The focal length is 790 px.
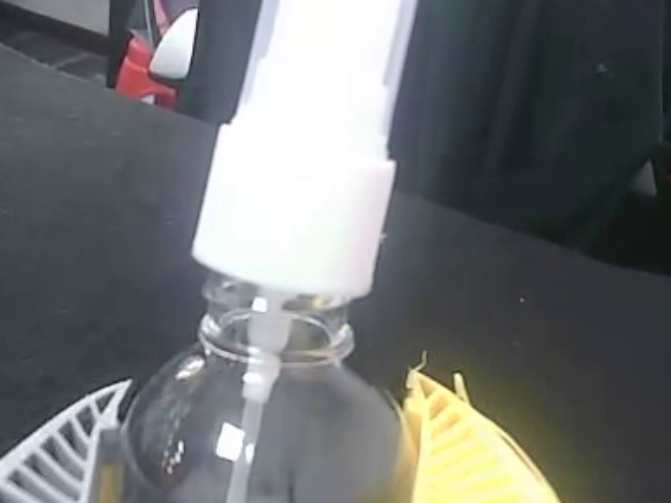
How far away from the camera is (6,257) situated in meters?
0.38

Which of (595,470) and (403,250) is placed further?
(403,250)

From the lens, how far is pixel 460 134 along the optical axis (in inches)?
25.04

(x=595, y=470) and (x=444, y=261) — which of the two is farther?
(x=444, y=261)

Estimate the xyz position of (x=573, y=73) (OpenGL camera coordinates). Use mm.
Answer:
(173, 130, -603)

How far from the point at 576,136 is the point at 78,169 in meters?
0.38

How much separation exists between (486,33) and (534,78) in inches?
2.10

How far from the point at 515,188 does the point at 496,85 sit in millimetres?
84

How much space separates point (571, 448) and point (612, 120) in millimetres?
337

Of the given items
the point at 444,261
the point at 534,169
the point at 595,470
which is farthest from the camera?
the point at 534,169

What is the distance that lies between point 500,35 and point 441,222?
7.19 inches

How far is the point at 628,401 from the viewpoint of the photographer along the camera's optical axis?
15.40 inches

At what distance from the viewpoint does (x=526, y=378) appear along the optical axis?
1.277 feet

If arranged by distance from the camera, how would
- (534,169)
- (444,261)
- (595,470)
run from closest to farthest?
(595,470) → (444,261) → (534,169)

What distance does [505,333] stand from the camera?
0.42m

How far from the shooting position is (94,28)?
236.4cm

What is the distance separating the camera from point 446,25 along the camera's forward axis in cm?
60.0

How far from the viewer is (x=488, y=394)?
37.4cm

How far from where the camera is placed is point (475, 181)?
65.5cm

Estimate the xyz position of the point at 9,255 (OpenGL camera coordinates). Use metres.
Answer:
(-0.163, -0.002, -0.380)

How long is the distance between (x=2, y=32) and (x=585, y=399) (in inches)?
94.01

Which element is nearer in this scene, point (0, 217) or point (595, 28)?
point (0, 217)

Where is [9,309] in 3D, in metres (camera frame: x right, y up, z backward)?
(-0.149, -0.027, -0.347)
